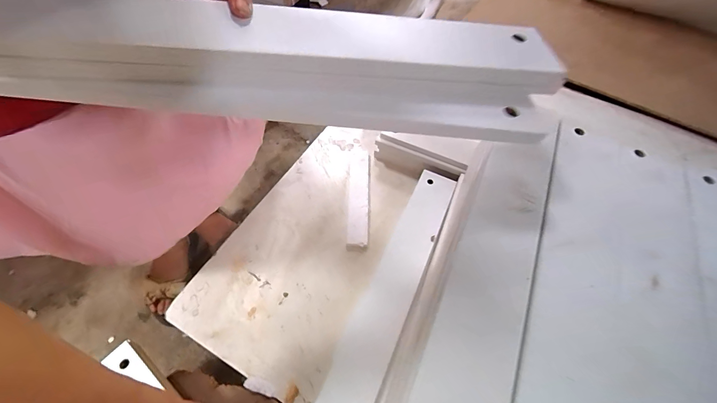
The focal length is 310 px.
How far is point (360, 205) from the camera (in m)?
0.726
